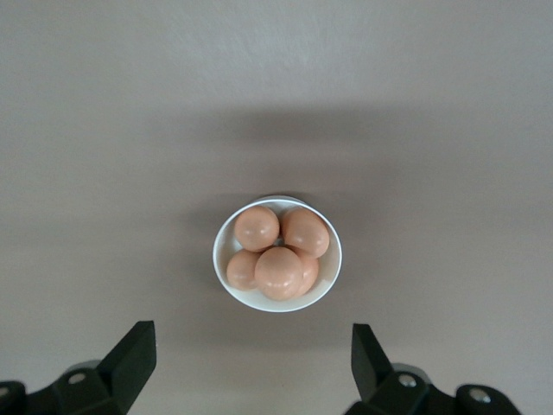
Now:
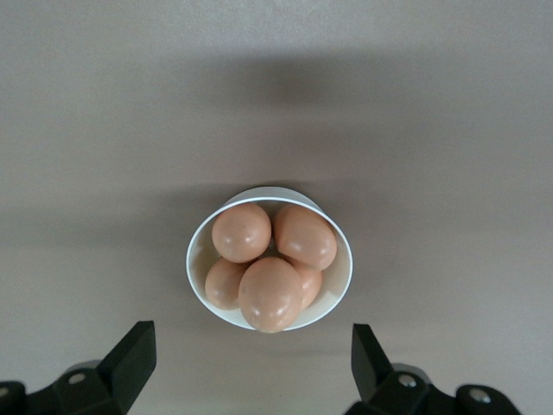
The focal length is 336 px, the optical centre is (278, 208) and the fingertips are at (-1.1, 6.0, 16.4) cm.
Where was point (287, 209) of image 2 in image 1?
[291, 211]
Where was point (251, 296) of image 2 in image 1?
[265, 273]
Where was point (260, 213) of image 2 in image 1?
[271, 214]
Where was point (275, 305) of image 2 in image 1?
[283, 279]
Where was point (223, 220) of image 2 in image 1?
[243, 217]
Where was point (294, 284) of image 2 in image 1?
[296, 265]
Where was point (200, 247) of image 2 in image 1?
[225, 240]
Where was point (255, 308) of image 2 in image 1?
[268, 281]
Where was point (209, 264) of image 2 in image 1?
[231, 253]
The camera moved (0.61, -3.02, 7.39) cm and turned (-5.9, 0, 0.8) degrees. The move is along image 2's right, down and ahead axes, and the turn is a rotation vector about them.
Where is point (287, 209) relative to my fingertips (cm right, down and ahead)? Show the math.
In image 1: (291, 211)
Lens distortion: small
Corrected for the turn = (291, 211) rotated by (5.9, 0, -0.8) degrees = (291, 176)
Parallax in y = 176 − 209 = -33 px
Pixels from centre = 176 − 208 = -32 px
Depth = (focal length × move down − pixels from centre × move ahead) / parallax = (336 × (-3.02) − (-32) × 7.39) / (-33) = (-1014.72 − (-236.48)) / (-33) = -778.24 / (-33) = 23.6 cm
Right of the camera = (x − centre x) × depth / focal length = (287 − 278) × 23.6 / 336 = 0.6 cm
Down from the camera = (y − centre y) × depth / focal length = (209 − 208) × 23.6 / 336 = 0.1 cm
Offset = (right, down, depth) − fingertips = (0.6, 0.1, 23.6) − (-1.1, 6.0, 16.4) = (1.7, -5.9, 7.2) cm
Would closing now pinch that exact spot? no
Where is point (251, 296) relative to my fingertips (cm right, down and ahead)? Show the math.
In image 1: (265, 273)
Lens distortion: small
Corrected for the turn = (265, 273) rotated by (5.9, 0, -0.8) degrees = (266, 238)
Parallax in y = 238 − 296 = -58 px
Pixels from centre = 238 − 208 = 30 px
Depth = (focal length × move down − pixels from centre × move ahead) / parallax = (336 × (-3.02) − 30 × 7.39) / (-58) = (-1014.72 − 221.7) / (-58) = -1236.42 / (-58) = 21.3 cm
Right of the camera = (x − centre x) × depth / focal length = (251 − 278) × 21.3 / 336 = -1.7 cm
Down from the camera = (y − centre y) × depth / focal length = (296 − 208) × 21.3 / 336 = 5.6 cm
Offset = (right, down, depth) − fingertips = (-1.7, 5.6, 21.3) − (-1.1, 6.0, 16.4) = (-0.6, -0.4, 4.9) cm
Would closing now pinch that exact spot? no
